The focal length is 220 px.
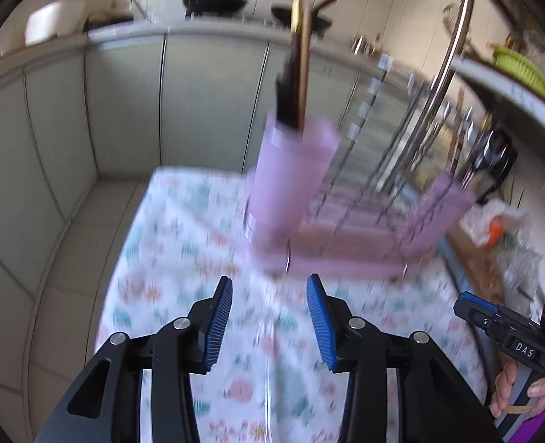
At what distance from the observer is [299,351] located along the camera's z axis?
0.199m

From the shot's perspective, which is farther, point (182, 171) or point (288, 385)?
point (182, 171)

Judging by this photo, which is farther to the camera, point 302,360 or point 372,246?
point 372,246

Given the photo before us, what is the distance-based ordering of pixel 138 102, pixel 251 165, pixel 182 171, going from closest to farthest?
pixel 182 171
pixel 138 102
pixel 251 165

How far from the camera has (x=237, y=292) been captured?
23.2 cm

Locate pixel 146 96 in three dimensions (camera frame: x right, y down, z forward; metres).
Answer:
(-0.508, -0.509, 0.700)

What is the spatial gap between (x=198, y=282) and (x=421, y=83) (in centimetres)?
121.8

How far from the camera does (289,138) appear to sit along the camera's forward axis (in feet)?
0.501

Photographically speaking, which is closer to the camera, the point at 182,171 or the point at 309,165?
the point at 309,165

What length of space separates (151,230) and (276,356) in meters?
0.207

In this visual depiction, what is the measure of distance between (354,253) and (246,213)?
0.141m

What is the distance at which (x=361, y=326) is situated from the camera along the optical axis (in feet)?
0.240

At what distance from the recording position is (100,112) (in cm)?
67.8

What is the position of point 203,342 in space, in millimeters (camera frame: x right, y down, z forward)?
(-24, 42, 67)

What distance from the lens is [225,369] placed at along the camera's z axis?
0.559 feet

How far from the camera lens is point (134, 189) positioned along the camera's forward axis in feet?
3.113

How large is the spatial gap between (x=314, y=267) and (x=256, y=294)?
0.072 meters

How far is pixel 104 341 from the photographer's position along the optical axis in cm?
14.6

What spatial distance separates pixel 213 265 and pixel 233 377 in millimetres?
125

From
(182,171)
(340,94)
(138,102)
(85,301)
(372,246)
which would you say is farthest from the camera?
(340,94)

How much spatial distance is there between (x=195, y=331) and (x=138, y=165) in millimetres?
1109

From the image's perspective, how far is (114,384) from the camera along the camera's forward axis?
39 mm

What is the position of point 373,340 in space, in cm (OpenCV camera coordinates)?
(3.6, 4.1, 6.5)
